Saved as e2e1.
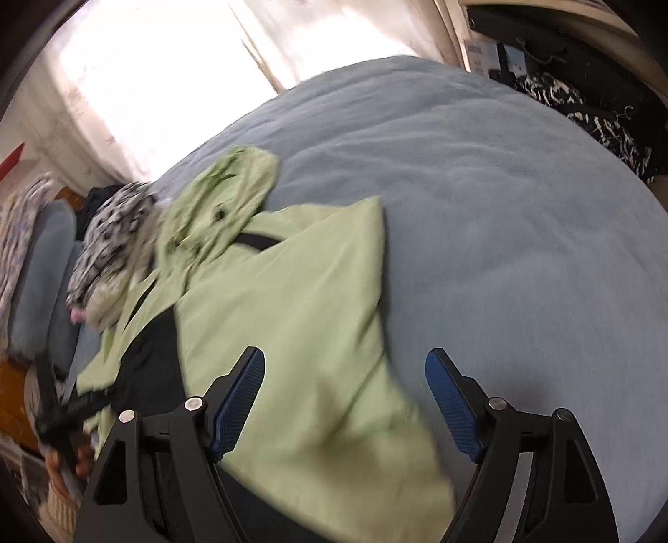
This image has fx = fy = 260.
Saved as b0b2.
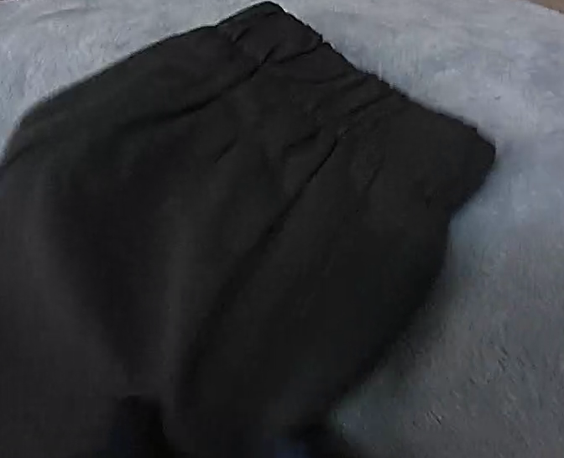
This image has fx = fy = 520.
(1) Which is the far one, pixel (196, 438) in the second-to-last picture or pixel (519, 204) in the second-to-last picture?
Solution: Pixel (519, 204) in the second-to-last picture.
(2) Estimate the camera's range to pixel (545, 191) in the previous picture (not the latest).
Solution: 19.6 centimetres.
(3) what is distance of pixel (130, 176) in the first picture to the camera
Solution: 125.9 centimetres.
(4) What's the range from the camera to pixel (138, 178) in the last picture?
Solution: 15.1 centimetres.
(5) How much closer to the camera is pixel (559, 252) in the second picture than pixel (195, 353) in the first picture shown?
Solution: 13.5 centimetres.
